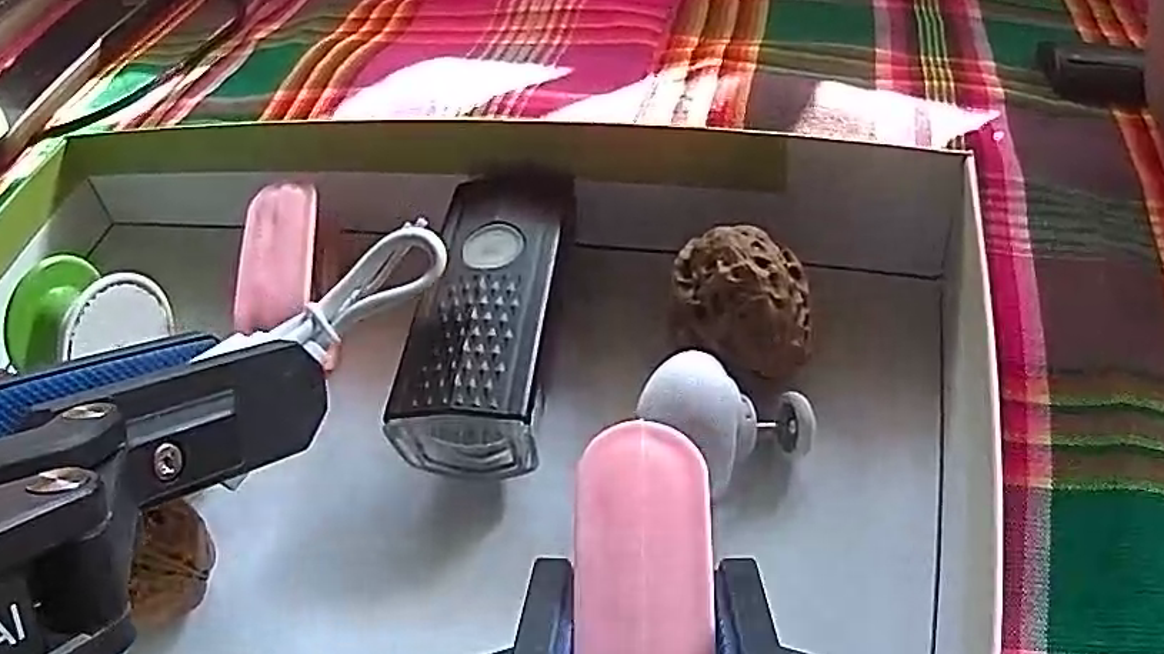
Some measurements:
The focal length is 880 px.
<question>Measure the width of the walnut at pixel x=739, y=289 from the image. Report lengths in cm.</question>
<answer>around 2.5 centimetres</answer>
